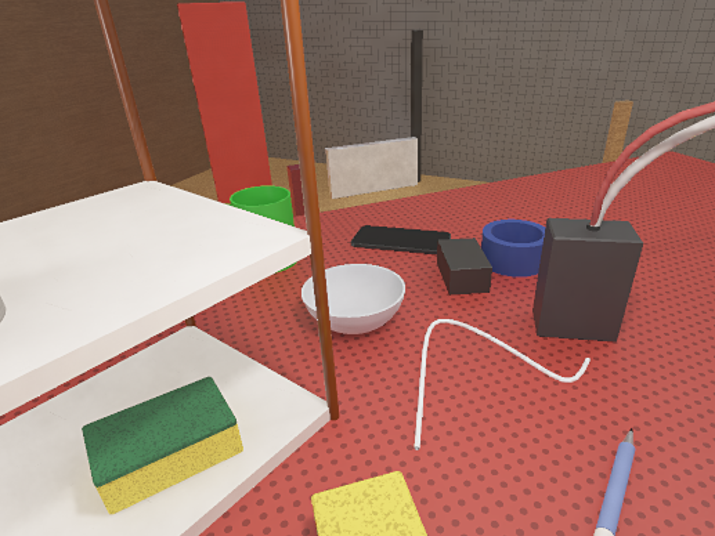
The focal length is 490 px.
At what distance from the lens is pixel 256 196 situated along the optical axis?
0.771m

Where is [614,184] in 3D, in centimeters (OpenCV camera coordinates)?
(26.3, -8.5, 48.8)

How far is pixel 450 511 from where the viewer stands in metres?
0.377

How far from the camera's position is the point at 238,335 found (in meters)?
0.608

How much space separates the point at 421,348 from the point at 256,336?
0.201 m

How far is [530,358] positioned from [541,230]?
0.257 metres

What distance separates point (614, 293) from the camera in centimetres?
52.1

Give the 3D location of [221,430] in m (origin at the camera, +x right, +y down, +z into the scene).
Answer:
(-0.110, 0.133, 0.403)

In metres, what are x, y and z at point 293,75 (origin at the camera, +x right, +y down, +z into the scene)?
(-0.040, -0.124, 0.325)

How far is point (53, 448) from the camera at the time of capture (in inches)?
17.53

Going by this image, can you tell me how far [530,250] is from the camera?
26.59 inches

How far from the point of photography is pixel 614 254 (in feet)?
1.643

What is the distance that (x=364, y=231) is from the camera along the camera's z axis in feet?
2.764

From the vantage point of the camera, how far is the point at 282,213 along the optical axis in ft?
2.344
